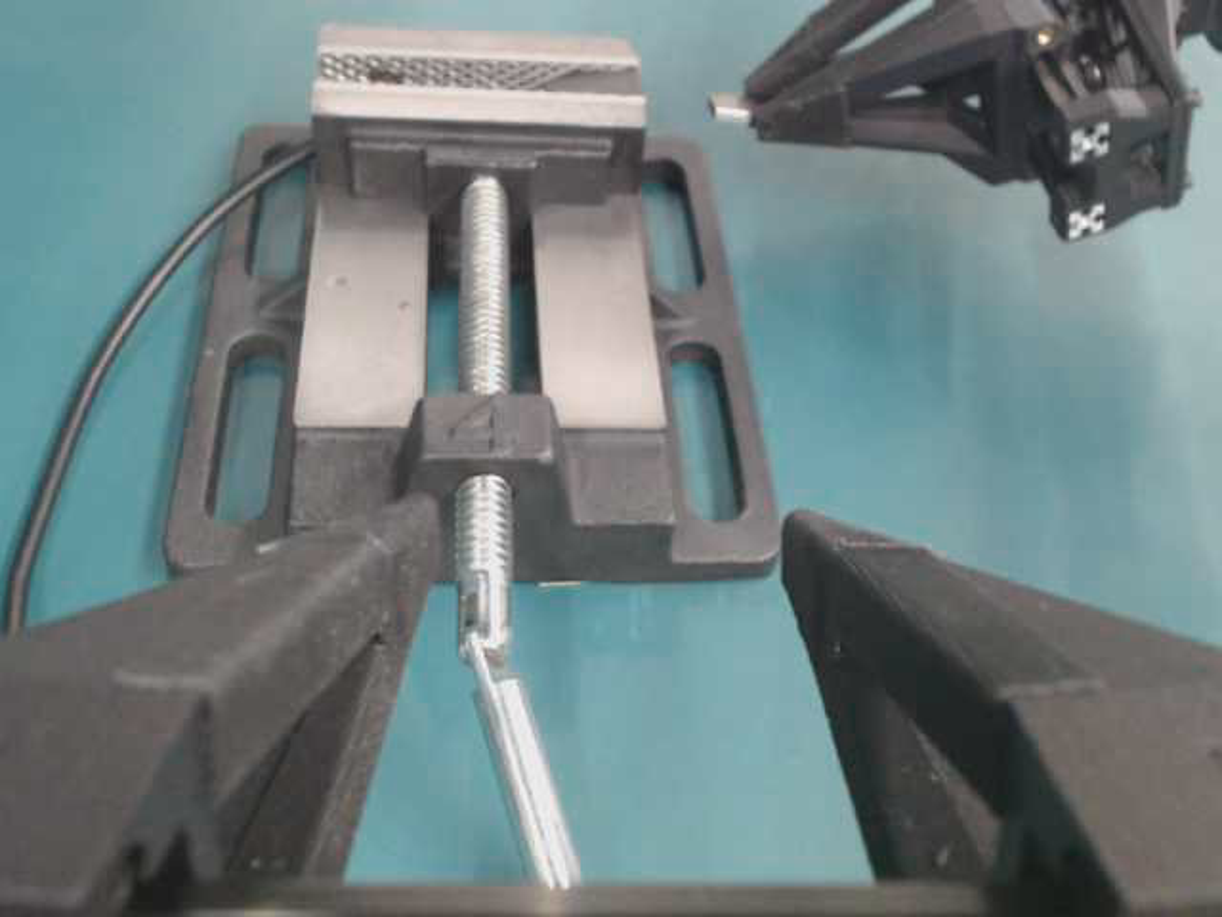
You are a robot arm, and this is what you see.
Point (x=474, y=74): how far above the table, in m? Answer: Around 0.05 m
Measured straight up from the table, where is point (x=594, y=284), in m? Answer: Around 0.03 m
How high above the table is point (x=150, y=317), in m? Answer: Around 0.00 m
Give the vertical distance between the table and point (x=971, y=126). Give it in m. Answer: Around 0.07 m
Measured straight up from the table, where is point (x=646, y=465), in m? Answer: Around 0.03 m
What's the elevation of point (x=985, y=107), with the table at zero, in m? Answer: Around 0.08 m
